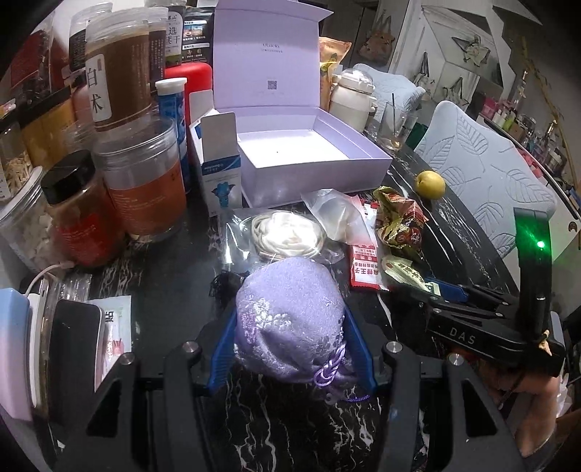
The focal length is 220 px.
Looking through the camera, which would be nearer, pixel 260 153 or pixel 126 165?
pixel 126 165

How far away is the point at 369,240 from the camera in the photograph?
0.239m

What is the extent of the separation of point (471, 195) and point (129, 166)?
656 millimetres

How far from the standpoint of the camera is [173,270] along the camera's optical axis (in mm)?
191

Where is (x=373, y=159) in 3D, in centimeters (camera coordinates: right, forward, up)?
(11.8, 28.1, 12.1)

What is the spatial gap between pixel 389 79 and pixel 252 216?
2.903ft

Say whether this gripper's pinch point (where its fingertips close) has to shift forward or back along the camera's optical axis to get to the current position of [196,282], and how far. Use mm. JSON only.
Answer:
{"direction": "forward", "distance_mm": 58}

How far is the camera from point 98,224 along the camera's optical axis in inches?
5.88

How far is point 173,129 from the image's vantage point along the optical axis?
15.6 cm

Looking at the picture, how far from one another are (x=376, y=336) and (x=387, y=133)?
524mm

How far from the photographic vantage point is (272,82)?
1.117 feet

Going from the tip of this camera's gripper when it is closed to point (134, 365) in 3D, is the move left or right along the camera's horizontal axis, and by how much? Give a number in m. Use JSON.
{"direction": "left", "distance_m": 0.058}

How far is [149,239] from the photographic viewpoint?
200mm

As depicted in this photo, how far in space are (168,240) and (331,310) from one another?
0.187m

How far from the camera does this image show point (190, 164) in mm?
249

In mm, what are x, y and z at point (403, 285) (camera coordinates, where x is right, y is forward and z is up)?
(107, 187, -38)

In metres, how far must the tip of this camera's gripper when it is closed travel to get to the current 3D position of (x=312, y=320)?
0.038

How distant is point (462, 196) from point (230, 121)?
0.570 metres

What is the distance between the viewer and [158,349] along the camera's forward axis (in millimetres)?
143

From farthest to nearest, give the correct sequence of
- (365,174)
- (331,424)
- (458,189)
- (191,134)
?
(458,189) > (365,174) > (191,134) > (331,424)

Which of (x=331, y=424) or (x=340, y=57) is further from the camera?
(x=340, y=57)

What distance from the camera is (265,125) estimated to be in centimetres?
39.1

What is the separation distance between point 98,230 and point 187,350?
169 millimetres

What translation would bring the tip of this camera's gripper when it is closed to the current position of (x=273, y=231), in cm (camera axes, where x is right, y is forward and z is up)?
(-1.5, 8.8, 4.9)

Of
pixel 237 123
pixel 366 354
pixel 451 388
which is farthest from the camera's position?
pixel 237 123

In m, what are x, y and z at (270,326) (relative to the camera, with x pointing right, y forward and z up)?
(-0.008, 0.091, -0.035)

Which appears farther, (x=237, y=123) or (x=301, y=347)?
(x=237, y=123)
